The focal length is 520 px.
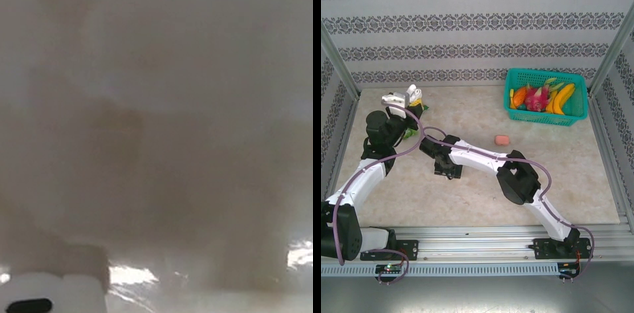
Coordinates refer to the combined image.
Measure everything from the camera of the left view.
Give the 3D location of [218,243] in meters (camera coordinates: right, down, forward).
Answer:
(0.012, 0.017, 0.105)

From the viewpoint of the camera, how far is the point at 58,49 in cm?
9.2

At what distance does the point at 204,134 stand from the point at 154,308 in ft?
0.125

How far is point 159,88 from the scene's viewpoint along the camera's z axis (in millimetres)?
95

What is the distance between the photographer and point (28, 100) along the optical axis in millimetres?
95

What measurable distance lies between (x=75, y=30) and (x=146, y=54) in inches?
0.53

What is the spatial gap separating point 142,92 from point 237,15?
0.021m

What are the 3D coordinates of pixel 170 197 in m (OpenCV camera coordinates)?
(0.002, 0.008, 0.102)

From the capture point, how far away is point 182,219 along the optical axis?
10.3 cm

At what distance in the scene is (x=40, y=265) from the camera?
0.105 metres

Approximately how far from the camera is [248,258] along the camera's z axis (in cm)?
10.7

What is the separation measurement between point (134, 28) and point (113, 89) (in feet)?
0.038

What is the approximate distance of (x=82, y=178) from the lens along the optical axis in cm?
10.0

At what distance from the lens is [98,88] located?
95 mm
